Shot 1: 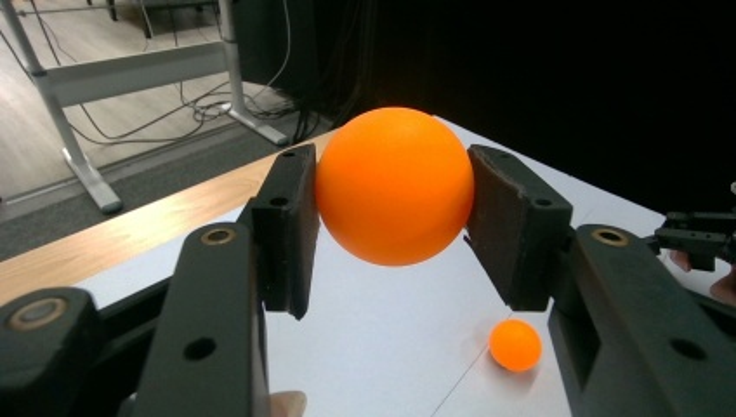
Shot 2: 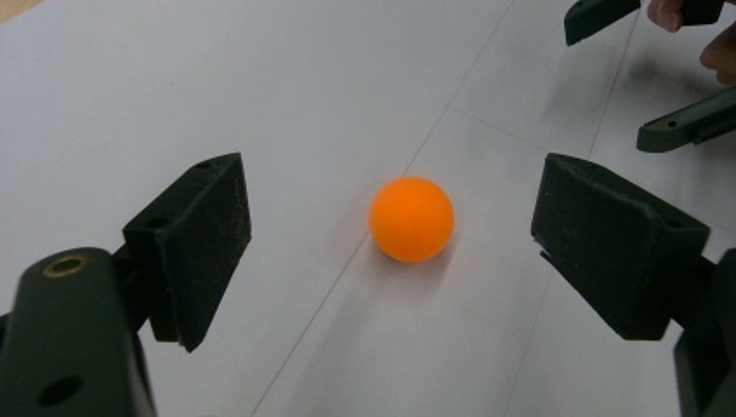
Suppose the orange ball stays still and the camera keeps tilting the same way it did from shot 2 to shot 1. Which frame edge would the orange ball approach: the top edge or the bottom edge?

the bottom edge

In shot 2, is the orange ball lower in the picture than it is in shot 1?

no

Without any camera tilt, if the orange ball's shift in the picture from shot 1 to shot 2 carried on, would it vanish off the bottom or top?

top

